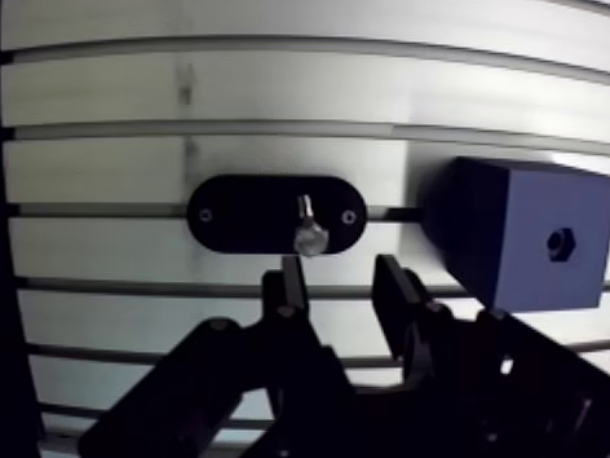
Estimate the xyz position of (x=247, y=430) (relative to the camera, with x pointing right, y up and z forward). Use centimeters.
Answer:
(-3.8, -14.2, 32.9)

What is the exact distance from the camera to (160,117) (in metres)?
0.275

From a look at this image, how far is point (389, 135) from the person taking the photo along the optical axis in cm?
29.8

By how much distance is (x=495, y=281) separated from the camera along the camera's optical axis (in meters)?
0.240

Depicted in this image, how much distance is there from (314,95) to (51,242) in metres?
0.188

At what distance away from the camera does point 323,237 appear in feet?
0.799

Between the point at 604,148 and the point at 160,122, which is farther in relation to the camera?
the point at 604,148

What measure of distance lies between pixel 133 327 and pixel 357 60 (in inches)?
8.55

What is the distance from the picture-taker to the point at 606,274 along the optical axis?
0.322 m

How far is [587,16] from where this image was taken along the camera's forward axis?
0.917ft

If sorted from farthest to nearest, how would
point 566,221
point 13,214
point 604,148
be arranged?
1. point 604,148
2. point 13,214
3. point 566,221

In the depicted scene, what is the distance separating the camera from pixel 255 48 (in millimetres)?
276

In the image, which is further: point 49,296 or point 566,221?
point 49,296

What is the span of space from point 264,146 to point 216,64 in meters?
0.056

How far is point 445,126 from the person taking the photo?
290 mm

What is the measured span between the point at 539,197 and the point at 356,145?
0.364ft

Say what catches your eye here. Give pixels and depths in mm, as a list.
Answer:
- blue block (507, 233): 234 mm

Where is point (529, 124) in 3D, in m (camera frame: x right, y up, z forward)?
(0.146, 0.066, 0.293)
